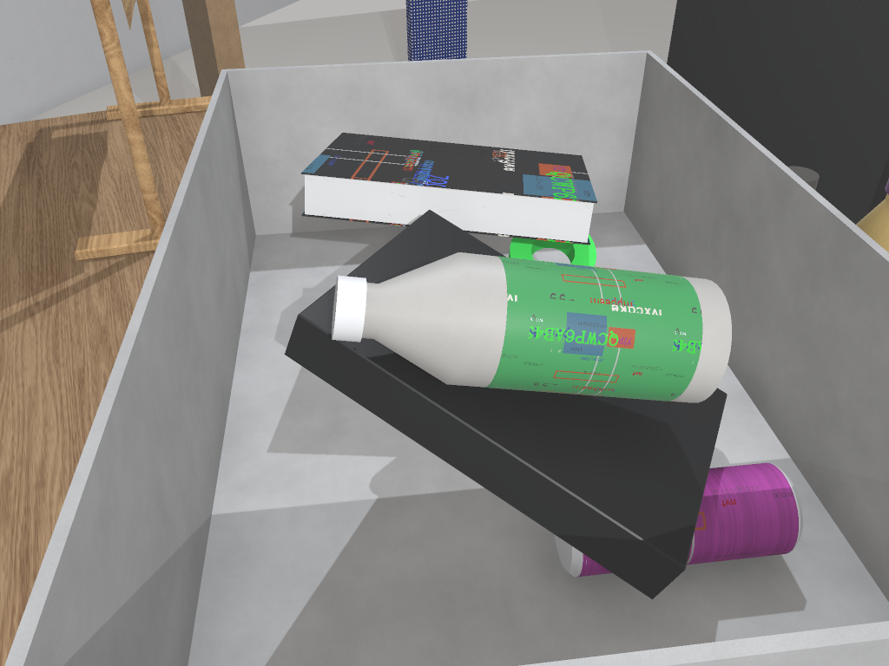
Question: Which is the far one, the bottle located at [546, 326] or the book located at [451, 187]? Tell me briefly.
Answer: The book is further.

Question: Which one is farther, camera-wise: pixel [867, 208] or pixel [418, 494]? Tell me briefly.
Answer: I think pixel [867, 208].

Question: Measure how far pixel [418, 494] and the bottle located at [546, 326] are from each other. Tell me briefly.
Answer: 203 mm or so.

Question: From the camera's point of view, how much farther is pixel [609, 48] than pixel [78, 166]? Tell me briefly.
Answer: by 3314 mm

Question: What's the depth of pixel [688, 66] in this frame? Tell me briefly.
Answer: Pixel [688, 66] sits about 2437 mm away.

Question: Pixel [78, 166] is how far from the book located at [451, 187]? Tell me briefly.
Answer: I get 624 mm.

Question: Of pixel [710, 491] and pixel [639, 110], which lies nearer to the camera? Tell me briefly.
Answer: Pixel [710, 491], it seems.

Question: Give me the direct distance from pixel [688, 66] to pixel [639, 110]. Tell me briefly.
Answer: It's about 1894 mm.

